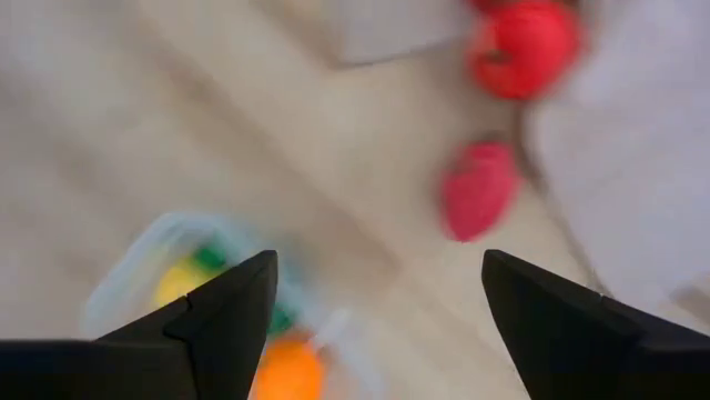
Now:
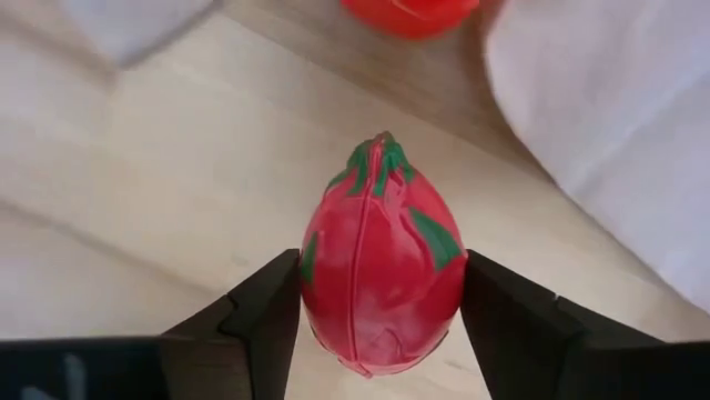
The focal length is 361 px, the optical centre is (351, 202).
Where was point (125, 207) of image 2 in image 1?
[306, 137]
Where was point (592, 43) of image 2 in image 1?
[578, 126]
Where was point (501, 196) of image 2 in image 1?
[516, 193]
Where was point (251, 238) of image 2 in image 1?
[371, 177]
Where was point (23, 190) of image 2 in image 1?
[251, 109]
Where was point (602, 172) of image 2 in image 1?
[570, 194]
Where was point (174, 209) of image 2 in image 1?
[334, 147]
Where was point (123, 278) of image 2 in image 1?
[281, 179]
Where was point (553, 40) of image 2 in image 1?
[561, 119]
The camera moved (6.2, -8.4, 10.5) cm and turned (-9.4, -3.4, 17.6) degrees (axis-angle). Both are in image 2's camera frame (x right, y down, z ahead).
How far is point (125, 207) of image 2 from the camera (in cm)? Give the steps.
Match in image 1: (306, 137)
Lens distortion: small
With the camera's turn undone = (306, 137) rotated by (9.4, 3.4, -17.6) degrees = (299, 89)
Shift in x = 299 − 125 = 174 px
Pixels from centre = 299 − 351 = -52 px
Depth = (focal length × move right − pixels from centre × move ahead) / shift = (361 × 6.2 − (-52) × 10.5) / 174 = (2238.2 − (-546)) / 174 = 2784.2 / 174 = 16.0 cm
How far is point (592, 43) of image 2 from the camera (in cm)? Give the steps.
Match in image 1: (578, 126)
Lens distortion: small
With the camera's turn undone = (578, 126) rotated by (9.4, 3.4, -17.6) degrees = (578, -20)
Shift in y = -20 − 43 = -63 px
Pixels from centre = -20 − 202 = -222 px
Depth = (focal length × move down − pixels from centre × move ahead) / shift = (361 × (-8.4) − (-222) × 10.5) / (-63) = (-3032.4 − (-2331)) / (-63) = -701.4 / (-63) = 11.1 cm
